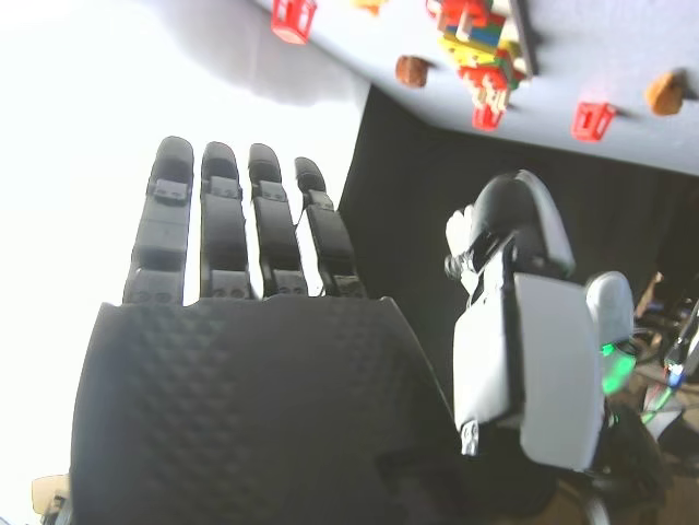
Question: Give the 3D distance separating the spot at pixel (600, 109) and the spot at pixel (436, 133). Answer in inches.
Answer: ~15.4 inches.

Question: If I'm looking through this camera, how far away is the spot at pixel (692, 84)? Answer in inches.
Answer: ~12.5 inches.

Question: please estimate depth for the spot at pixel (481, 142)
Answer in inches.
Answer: ~30.8 inches.

